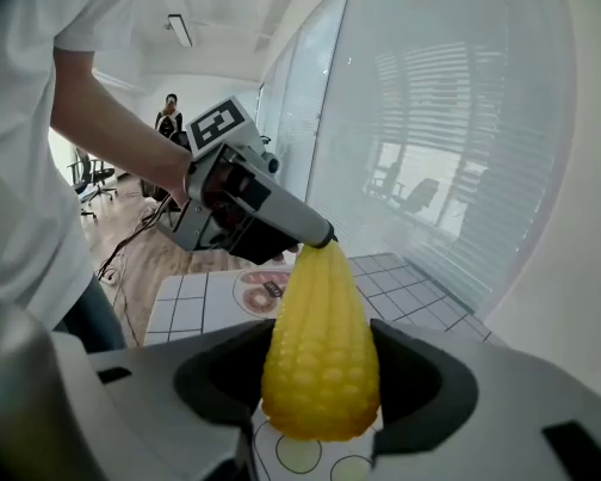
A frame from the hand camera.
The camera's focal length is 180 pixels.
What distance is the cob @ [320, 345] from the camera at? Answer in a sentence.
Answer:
Looking through the camera, the cob @ [320, 345] is about 2.8 in away.
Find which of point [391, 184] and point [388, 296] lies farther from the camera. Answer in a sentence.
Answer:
From the camera's viewpoint, the farther of point [391, 184] and point [388, 296] is point [391, 184].
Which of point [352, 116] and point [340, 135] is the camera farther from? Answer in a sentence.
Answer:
Of point [352, 116] and point [340, 135], the one sitting further away is point [340, 135].
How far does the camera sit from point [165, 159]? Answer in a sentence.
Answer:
From the lens, point [165, 159] is about 6.8 in away.
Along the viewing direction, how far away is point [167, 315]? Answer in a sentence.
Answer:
Seen from the camera, point [167, 315] lies at a depth of 9.9 in.
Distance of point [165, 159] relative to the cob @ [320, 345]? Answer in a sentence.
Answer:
The vector from the cob @ [320, 345] to point [165, 159] has a length of 9.3 in.
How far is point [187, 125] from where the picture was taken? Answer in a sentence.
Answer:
The estimated depth of point [187, 125] from the camera is 6.0 in.
